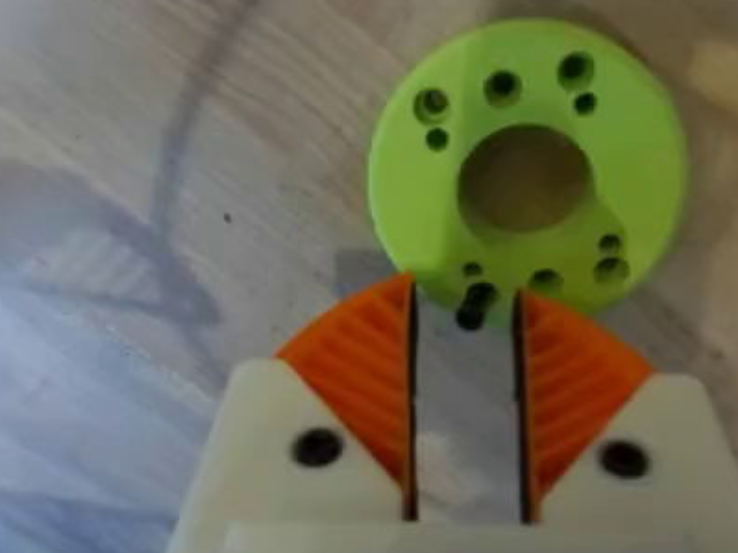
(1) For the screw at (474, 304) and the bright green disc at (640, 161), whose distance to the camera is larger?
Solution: It's the screw.
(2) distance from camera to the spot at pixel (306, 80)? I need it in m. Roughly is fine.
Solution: About 0.20 m.
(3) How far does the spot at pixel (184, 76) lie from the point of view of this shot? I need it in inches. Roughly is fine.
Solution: 8 in.
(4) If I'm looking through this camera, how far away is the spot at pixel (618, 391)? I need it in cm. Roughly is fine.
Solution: It's 16 cm away.
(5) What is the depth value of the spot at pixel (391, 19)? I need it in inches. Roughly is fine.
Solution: I'd say 7 in.
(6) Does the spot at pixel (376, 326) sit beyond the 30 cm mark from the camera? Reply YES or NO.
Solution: NO
